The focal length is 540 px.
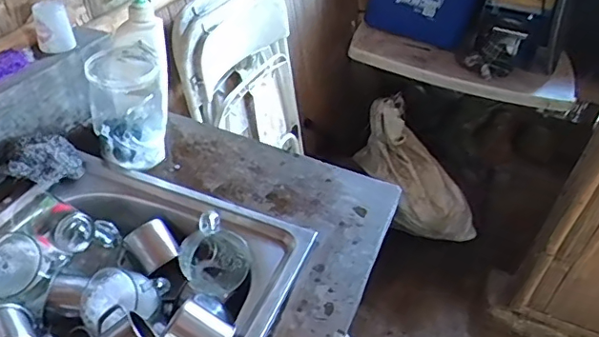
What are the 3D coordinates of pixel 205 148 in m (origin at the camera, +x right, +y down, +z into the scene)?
(-0.150, -0.033, 0.858)

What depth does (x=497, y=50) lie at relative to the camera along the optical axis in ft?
5.716

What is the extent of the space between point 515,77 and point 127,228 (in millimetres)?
1446

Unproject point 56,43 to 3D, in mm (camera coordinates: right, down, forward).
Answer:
(-373, -193, 824)

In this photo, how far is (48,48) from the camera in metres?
0.826

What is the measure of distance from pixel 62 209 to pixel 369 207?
41.5 cm

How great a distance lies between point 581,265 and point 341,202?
1.059 meters

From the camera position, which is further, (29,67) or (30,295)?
(29,67)

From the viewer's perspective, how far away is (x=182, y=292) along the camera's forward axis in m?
0.701

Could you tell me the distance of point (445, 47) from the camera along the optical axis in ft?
6.416

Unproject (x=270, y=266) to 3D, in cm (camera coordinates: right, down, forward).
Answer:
(-3.7, 12.4, 67.8)

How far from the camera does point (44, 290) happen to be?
2.170 feet

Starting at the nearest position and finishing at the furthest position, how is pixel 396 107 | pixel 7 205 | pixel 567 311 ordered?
1. pixel 7 205
2. pixel 567 311
3. pixel 396 107

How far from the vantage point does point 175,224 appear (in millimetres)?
759

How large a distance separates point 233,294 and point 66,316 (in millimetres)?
210

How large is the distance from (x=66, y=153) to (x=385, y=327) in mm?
1172

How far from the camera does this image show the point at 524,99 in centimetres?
170.2

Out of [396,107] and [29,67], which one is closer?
[29,67]

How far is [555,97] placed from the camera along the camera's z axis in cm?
172.7

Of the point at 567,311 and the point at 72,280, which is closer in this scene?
the point at 72,280

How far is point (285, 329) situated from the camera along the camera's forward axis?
60.6 cm

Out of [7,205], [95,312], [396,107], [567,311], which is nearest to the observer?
[95,312]

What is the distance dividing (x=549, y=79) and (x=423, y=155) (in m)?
0.481
